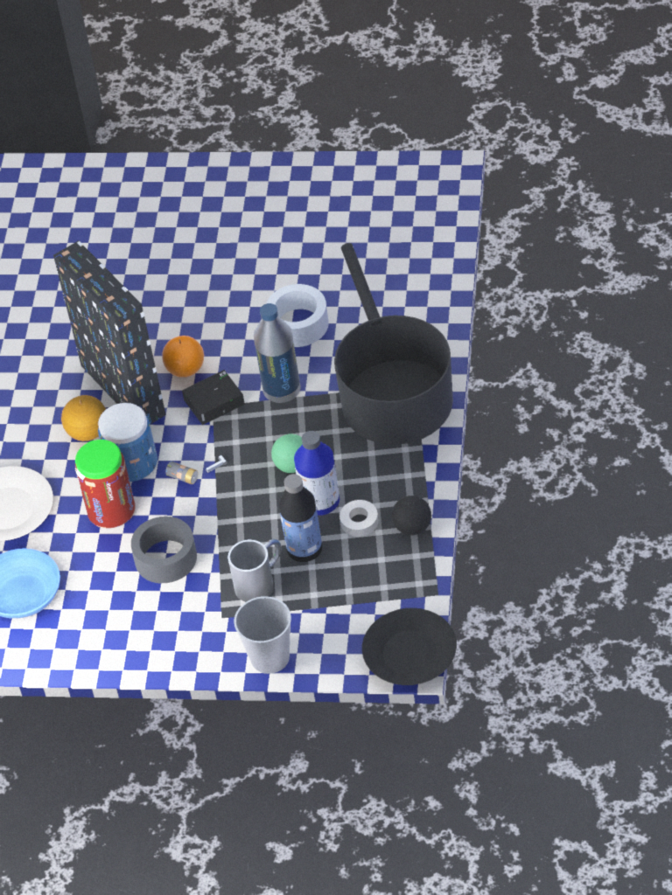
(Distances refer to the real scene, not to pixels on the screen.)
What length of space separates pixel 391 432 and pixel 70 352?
637mm

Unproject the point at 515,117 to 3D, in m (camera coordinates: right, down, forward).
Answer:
(0.402, -0.739, 6.034)

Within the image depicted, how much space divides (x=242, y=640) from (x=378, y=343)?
0.689 metres

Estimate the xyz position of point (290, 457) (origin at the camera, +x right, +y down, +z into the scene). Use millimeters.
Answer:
(-78, 17, 4568)

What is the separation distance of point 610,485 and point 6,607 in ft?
4.579

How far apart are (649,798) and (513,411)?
962 millimetres

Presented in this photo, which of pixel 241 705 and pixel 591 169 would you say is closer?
pixel 241 705

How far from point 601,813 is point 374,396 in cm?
86.5

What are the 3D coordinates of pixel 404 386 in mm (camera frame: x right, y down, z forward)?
(120, -106, 4713)

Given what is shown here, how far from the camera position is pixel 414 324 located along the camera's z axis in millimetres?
4675

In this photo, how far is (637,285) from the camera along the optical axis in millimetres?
5671

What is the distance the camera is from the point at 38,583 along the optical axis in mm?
4509

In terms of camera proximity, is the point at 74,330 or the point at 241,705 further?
the point at 241,705

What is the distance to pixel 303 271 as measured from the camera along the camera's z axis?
4922 millimetres

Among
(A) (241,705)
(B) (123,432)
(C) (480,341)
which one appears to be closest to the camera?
(B) (123,432)

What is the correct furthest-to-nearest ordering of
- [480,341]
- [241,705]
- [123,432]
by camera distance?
[480,341]
[241,705]
[123,432]

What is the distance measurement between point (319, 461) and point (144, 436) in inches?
12.64

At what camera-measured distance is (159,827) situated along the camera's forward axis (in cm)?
492.0

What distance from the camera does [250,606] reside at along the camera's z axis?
4.323 meters

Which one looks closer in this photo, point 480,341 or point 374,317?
point 374,317

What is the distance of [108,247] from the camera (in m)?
5.009

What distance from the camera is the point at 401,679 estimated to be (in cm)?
430.2

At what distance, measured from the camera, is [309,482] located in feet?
14.720
